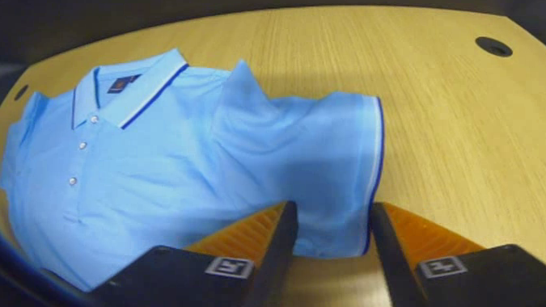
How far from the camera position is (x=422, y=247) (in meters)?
0.087

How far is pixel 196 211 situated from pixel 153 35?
1.109 feet

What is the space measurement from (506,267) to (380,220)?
7.4cm

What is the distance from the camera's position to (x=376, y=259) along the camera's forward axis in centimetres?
14.8

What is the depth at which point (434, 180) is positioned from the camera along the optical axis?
6.67 inches

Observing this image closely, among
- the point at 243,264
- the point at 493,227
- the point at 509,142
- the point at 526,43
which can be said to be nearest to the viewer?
the point at 243,264

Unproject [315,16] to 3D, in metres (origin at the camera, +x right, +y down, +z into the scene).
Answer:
(0.053, -0.222, 0.317)

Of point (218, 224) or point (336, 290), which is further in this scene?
point (218, 224)

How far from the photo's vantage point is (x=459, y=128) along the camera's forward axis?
0.188 m

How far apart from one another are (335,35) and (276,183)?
0.751 ft

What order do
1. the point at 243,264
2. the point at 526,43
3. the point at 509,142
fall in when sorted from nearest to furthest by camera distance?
the point at 243,264 → the point at 509,142 → the point at 526,43

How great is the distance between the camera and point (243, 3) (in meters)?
0.338

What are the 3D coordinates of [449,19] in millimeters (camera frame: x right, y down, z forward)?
(279, -240, 289)

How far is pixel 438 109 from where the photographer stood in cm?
20.3

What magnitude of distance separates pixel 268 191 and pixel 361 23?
28.7 cm

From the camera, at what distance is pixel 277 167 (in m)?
0.185

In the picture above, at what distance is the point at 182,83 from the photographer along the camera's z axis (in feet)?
0.830

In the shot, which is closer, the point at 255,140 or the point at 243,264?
the point at 243,264

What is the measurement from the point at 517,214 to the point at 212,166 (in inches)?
9.87

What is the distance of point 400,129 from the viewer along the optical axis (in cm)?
19.9

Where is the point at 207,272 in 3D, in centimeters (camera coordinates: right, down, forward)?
(-2.4, 4.6, 7.7)

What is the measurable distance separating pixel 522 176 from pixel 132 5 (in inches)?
22.95

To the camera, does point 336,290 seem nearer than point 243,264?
No
